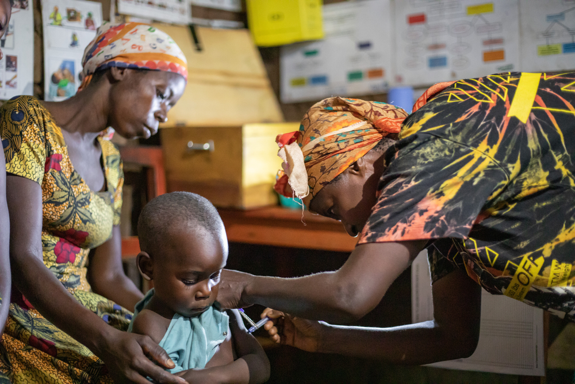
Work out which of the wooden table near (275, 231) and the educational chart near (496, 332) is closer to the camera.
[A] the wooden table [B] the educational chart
B
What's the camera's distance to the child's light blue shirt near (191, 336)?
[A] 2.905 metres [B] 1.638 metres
B
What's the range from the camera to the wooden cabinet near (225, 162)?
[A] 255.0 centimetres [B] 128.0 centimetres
A
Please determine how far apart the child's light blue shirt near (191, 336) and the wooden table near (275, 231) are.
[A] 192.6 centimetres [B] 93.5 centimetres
B
